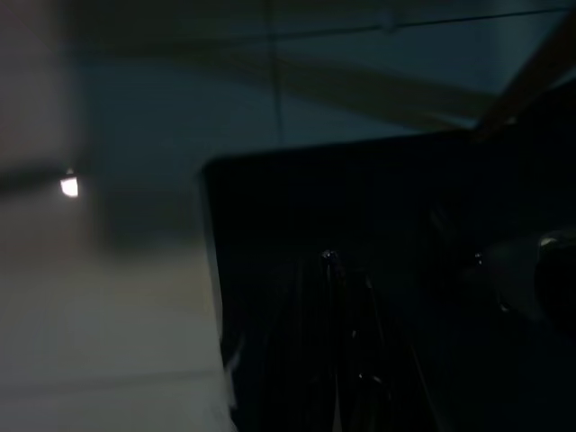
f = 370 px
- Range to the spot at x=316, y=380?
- 0.07 m
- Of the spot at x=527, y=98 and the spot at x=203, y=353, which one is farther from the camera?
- The spot at x=203, y=353
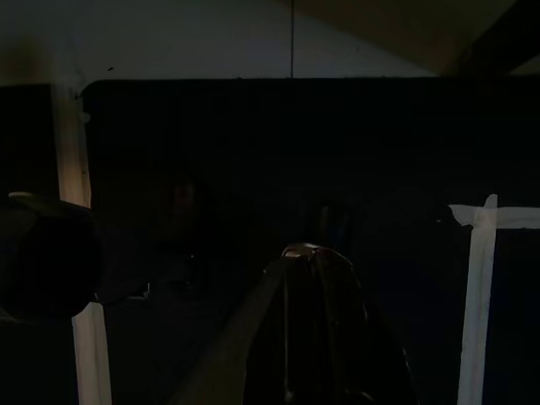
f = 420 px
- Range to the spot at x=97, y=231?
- 0.37 m
